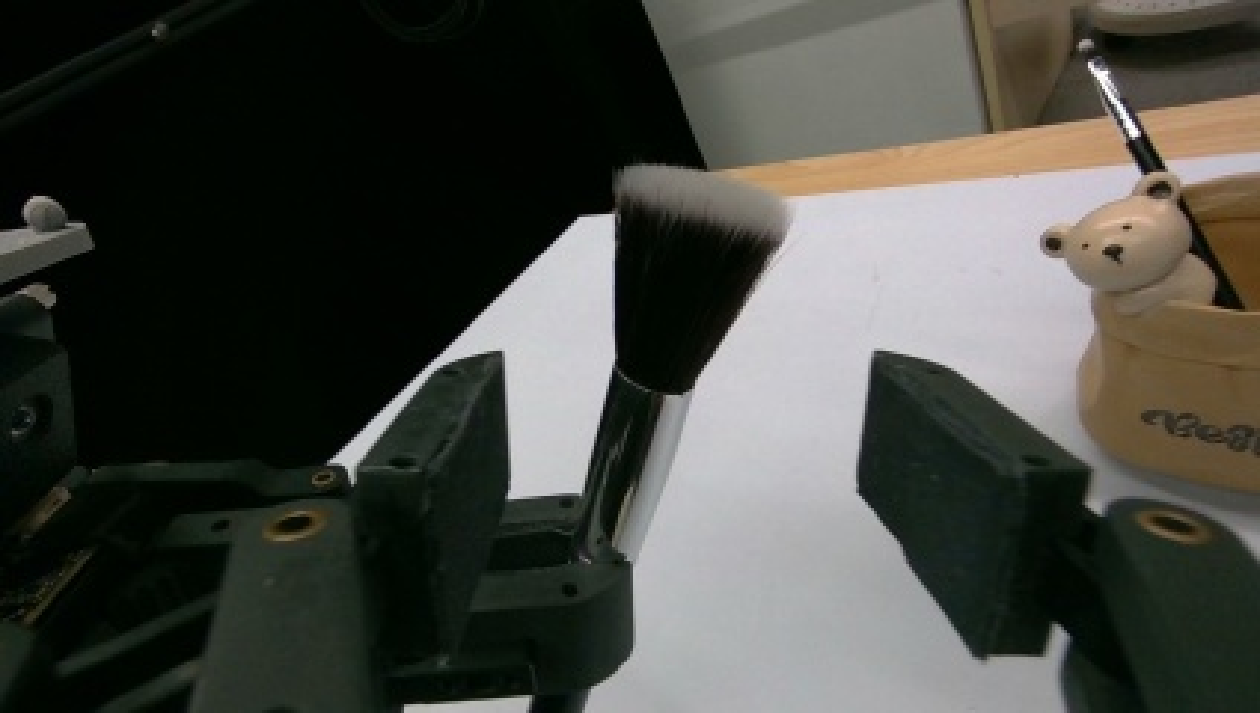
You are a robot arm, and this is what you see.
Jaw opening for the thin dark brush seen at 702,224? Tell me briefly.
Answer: Probably around 20 millimetres.
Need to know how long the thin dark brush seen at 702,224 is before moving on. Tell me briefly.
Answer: It's 29 millimetres long.
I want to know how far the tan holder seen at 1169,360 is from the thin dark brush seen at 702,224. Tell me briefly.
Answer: I get 178 millimetres.
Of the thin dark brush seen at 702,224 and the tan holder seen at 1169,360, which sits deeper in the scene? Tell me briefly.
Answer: The tan holder is further.
